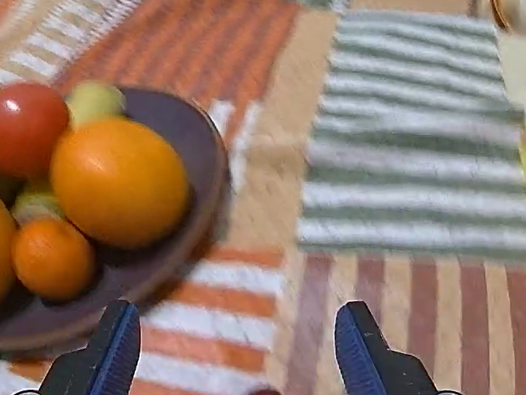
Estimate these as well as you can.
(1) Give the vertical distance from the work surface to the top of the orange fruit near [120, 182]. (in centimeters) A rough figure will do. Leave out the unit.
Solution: 6
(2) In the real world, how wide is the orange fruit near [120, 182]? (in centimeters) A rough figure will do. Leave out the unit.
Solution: 6
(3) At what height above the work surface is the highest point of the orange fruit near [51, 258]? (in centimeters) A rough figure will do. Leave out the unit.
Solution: 3
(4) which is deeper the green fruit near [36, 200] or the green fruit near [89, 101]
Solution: green fruit near [89, 101]
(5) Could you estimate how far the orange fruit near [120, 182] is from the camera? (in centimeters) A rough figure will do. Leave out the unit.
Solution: 19
